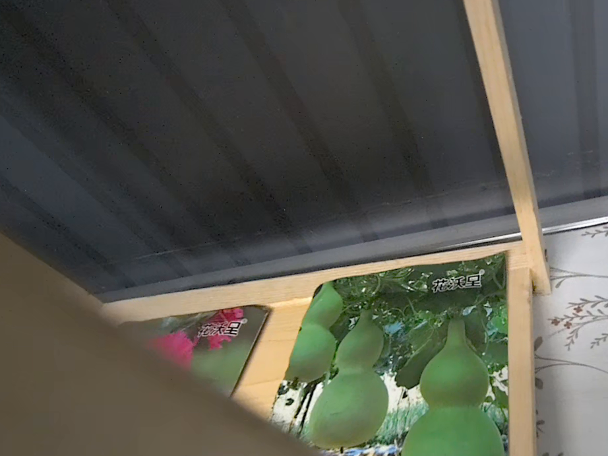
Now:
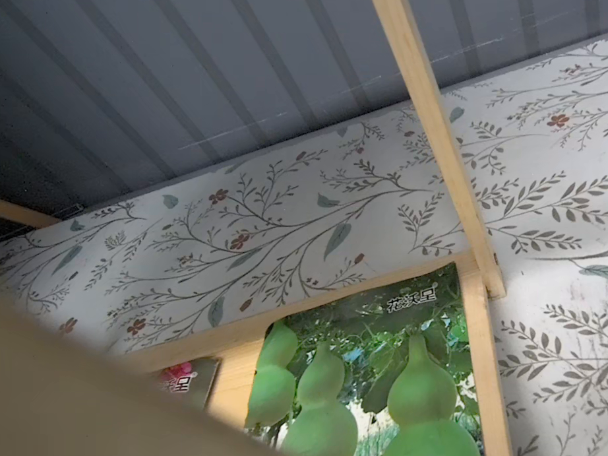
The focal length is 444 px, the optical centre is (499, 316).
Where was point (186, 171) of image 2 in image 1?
[145, 276]
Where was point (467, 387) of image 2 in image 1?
moved
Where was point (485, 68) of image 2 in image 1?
hidden
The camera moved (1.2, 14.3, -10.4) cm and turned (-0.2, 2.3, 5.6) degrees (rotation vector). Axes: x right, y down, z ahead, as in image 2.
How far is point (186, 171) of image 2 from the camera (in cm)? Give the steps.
Same point in image 1: (145, 276)
Lens distortion: small, but non-square pixels can throw off triangulation
Depth by eye ≈ 48.0 cm
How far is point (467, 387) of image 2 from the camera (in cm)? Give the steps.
Same point in image 1: it moved, so can't triangulate
Depth by eye ≈ 20.4 cm
